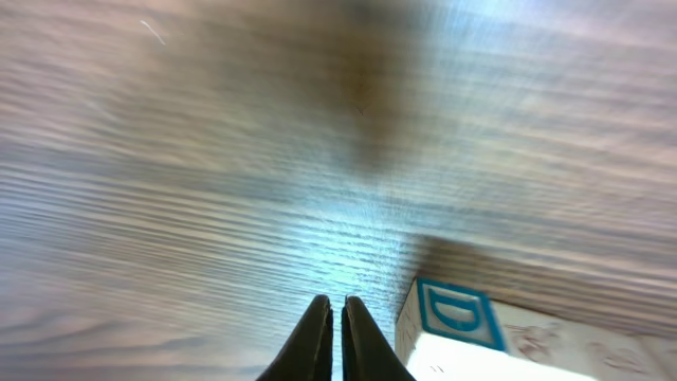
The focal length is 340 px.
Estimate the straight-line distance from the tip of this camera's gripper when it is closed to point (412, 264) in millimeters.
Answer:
51

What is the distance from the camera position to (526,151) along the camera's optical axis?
4.42 inches

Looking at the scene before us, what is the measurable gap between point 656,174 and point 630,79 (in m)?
0.033

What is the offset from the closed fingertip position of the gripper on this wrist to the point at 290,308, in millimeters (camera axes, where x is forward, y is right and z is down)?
(58, -20, 18)

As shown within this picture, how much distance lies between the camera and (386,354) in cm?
6.2

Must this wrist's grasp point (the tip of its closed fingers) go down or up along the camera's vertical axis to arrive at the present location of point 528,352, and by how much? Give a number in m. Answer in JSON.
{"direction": "down", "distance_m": 0.021}

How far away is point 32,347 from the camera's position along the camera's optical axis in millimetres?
188

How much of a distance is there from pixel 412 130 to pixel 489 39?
35 mm

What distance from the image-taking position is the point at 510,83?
105mm

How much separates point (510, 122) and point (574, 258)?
0.195 feet

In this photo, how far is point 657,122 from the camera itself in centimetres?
10.4

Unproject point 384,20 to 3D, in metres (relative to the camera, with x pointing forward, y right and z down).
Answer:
(0.102, 0.015, -0.050)

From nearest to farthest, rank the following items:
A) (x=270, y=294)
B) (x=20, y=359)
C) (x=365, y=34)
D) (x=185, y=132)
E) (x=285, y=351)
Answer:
1. (x=285, y=351)
2. (x=365, y=34)
3. (x=185, y=132)
4. (x=270, y=294)
5. (x=20, y=359)

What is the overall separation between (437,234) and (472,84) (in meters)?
0.055

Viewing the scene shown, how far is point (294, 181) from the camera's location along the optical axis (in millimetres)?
127

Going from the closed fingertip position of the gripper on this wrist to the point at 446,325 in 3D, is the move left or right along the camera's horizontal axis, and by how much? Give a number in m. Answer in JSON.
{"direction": "right", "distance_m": 0.039}

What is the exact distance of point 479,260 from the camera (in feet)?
0.429

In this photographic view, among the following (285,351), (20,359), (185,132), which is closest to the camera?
(285,351)

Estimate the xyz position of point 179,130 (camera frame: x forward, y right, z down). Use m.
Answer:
(0.125, -0.057, -0.021)

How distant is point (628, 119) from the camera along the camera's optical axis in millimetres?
105

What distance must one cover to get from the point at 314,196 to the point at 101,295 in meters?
0.122

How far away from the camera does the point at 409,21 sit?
10.2 cm

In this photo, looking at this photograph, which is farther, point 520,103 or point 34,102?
point 34,102

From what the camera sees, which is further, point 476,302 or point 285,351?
point 476,302

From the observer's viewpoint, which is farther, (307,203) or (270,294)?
(270,294)

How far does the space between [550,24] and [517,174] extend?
0.046 meters

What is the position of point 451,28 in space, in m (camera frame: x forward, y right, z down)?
(0.101, 0.034, -0.048)
